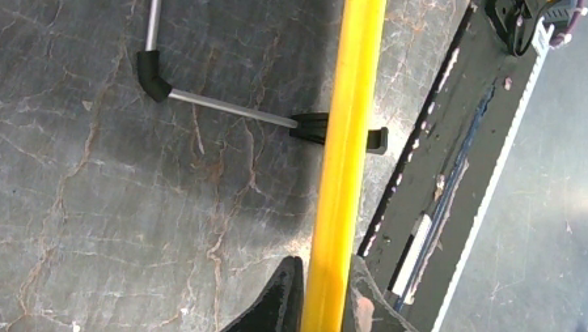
Guess how far the surface at (79, 41) is from the lens. [inches] Roughly is fine.
10

Compute the depth of the surface at (55, 239) in camera coordinates. [inches] Roughly is fine.
10

How far is the surface at (287, 43) from me, looking through this camera in inches? Roughly is fine.
14

Say whether the surface at (100, 297) is located less than 4.7 inches from the camera that shot this.
No

